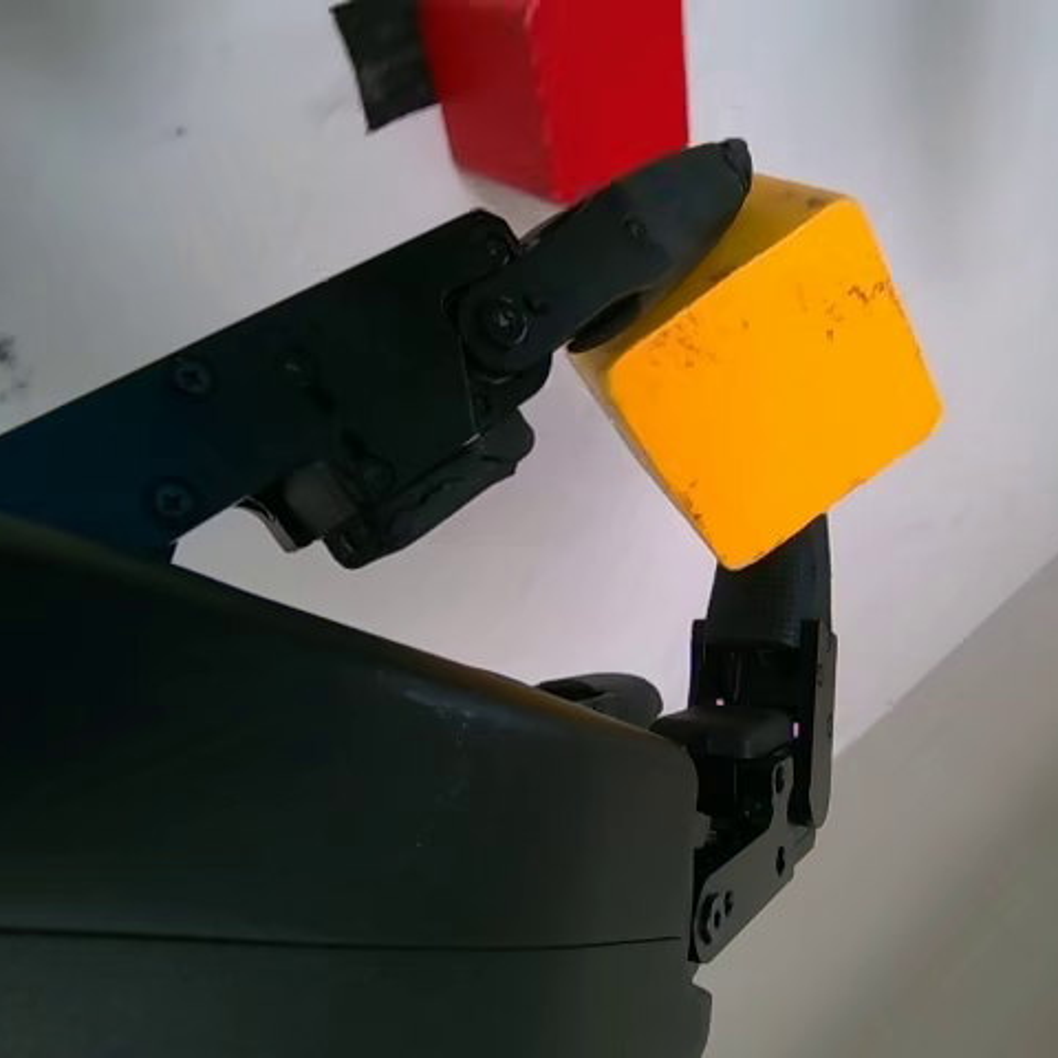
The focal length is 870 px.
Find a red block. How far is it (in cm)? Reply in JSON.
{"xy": [563, 93], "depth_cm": 20.0}
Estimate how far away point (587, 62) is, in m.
0.20
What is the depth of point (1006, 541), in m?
0.74
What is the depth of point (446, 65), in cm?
22.2
